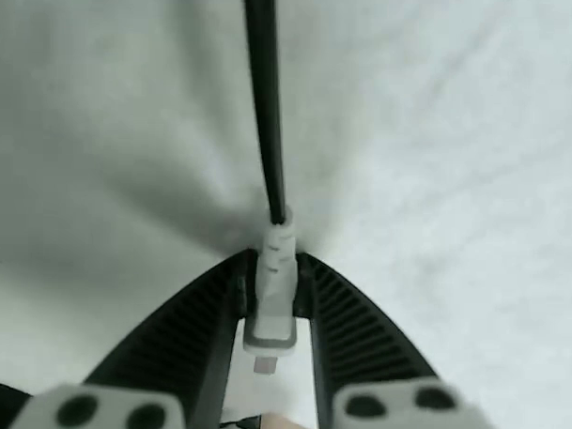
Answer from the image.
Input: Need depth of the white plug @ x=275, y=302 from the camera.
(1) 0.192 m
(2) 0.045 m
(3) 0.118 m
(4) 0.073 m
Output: 3
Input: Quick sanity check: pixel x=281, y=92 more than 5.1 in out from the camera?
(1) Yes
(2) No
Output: 2
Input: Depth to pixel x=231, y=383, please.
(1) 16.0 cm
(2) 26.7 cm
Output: 1
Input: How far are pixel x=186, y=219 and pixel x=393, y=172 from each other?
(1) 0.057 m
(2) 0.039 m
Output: 1
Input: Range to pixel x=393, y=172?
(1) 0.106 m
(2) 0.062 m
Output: 1
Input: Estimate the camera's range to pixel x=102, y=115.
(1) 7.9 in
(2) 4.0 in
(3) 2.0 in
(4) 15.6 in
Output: 2
